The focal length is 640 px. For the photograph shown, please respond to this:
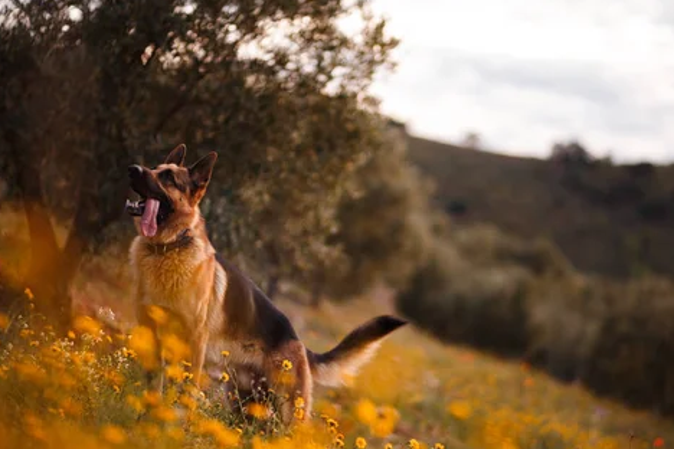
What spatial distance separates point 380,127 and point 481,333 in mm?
39166

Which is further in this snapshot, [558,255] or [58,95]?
[558,255]

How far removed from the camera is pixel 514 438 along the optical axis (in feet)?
33.8

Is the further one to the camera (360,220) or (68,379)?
(360,220)

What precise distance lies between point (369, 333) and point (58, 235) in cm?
756

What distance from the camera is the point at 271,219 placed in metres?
13.2

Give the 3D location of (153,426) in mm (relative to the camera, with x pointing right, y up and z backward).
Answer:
(-1256, -1384, -4376)

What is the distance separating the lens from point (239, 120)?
32.1 ft

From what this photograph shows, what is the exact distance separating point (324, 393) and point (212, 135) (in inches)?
215

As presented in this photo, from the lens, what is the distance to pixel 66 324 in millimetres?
9034

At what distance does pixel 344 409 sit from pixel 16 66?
7.59 m

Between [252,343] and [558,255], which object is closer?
[252,343]

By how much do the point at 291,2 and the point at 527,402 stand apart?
11805mm

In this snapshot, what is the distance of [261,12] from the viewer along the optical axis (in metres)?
9.63

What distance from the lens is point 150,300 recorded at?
6388mm

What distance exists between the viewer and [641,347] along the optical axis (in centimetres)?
3190

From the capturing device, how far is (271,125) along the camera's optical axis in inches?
397

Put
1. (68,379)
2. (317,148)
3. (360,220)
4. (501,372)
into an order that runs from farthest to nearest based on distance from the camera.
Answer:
(360,220) → (501,372) → (317,148) → (68,379)

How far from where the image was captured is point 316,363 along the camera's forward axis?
7.05m

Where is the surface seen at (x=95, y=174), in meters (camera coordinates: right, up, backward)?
(-3.63, 0.75, -9.63)

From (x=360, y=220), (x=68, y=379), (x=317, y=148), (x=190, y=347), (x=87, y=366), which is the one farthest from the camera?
(x=360, y=220)

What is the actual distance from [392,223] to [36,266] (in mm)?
24515

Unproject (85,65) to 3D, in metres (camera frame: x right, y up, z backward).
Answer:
(-3.60, 2.28, -9.18)
